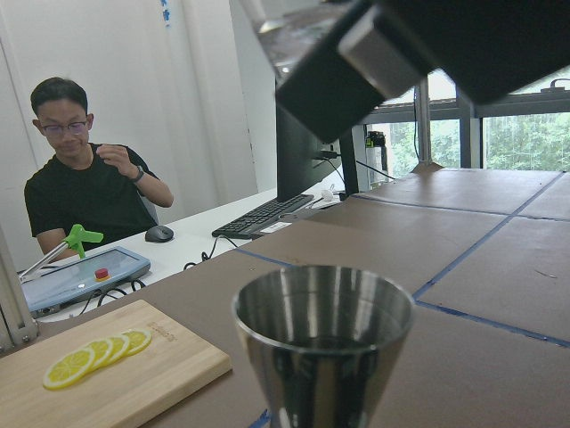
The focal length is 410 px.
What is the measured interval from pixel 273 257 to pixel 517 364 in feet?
1.469

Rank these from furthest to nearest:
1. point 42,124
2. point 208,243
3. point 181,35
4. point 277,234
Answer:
point 181,35, point 42,124, point 208,243, point 277,234

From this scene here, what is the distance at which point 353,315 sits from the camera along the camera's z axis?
0.441ft

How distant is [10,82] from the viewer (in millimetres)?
2128

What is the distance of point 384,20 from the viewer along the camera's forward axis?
89 mm

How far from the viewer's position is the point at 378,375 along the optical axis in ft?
0.351

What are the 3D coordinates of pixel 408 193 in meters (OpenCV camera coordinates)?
(0.319, -0.058, 1.075)

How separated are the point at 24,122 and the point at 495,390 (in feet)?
8.178

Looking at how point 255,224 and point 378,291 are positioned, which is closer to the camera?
point 378,291

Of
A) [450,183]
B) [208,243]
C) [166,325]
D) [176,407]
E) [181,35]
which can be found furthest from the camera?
[181,35]

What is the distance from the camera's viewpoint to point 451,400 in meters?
0.378

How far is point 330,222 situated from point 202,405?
1.904ft

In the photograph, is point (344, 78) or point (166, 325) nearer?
point (344, 78)

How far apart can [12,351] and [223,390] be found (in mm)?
317

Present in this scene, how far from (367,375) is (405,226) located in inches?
30.57

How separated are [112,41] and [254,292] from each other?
276.5 centimetres

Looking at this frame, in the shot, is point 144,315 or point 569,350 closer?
point 569,350

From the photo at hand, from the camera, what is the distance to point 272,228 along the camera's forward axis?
41.57 inches

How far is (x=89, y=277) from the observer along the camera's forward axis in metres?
0.998

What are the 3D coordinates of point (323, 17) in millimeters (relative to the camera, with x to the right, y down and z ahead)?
(11, -55, 115)

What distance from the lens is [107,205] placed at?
5.030 feet

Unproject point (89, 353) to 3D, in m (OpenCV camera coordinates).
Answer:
(-0.228, 0.160, 0.481)

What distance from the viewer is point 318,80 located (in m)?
0.114
